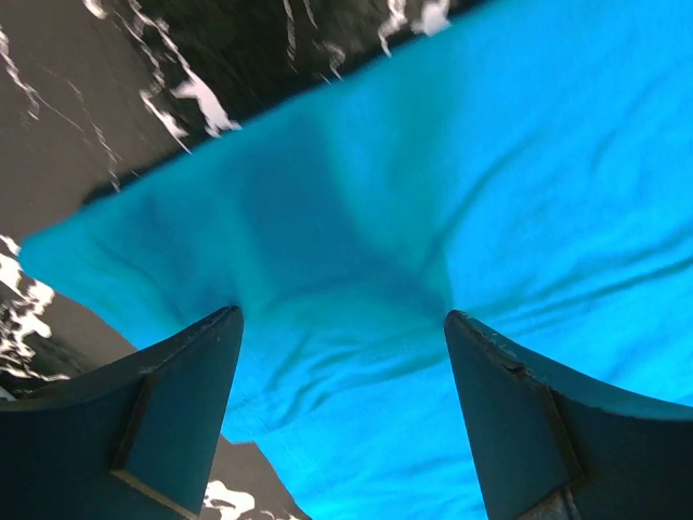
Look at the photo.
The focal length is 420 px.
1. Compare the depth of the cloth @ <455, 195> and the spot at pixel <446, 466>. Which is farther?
spot at pixel <446, 466>
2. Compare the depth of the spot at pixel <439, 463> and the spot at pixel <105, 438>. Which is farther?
spot at pixel <439, 463>
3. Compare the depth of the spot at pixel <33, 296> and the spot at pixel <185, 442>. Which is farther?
spot at pixel <33, 296>
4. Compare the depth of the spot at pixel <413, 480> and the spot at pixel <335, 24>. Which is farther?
spot at pixel <413, 480>
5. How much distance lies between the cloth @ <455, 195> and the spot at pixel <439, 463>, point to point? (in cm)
14.3
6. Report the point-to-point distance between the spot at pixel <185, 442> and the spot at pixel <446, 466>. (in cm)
15.2
